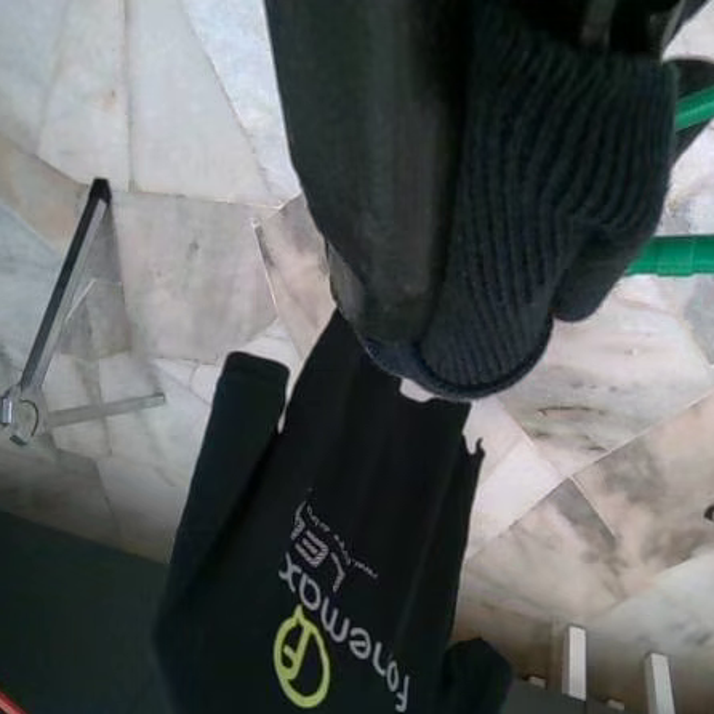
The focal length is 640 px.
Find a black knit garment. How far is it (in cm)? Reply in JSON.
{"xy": [567, 144], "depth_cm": 7.0}
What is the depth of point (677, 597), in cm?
127.2
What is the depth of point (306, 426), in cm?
62.2
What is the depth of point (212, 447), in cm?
52.6
